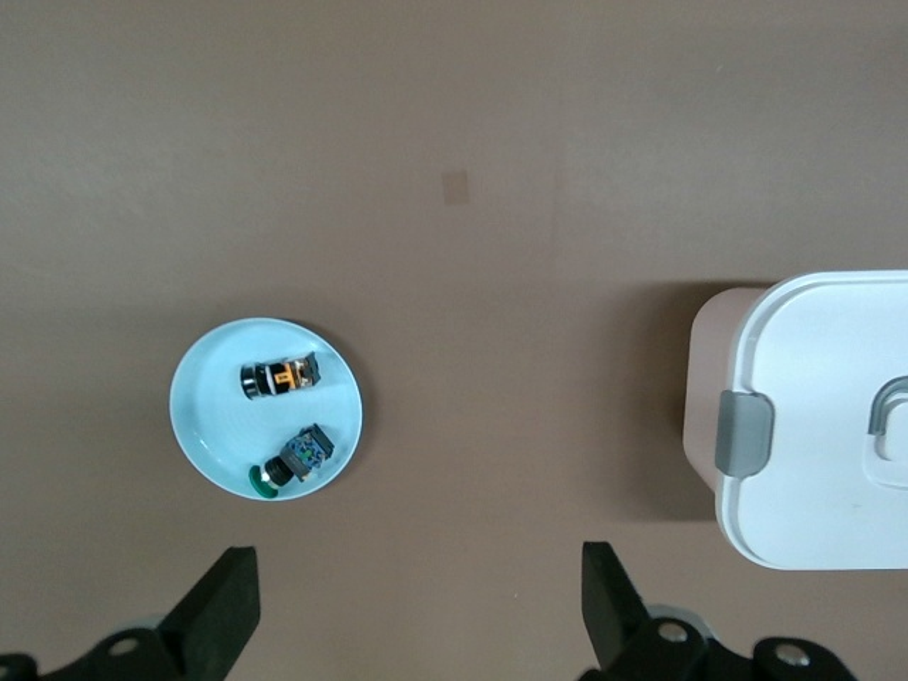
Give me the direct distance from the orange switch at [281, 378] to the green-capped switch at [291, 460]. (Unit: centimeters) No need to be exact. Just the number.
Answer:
8
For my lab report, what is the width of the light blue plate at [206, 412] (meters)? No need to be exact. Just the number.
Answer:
0.19
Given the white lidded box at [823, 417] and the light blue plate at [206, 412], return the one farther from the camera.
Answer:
light blue plate
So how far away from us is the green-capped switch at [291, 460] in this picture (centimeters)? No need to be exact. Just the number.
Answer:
52
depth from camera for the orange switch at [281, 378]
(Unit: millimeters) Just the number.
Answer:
505
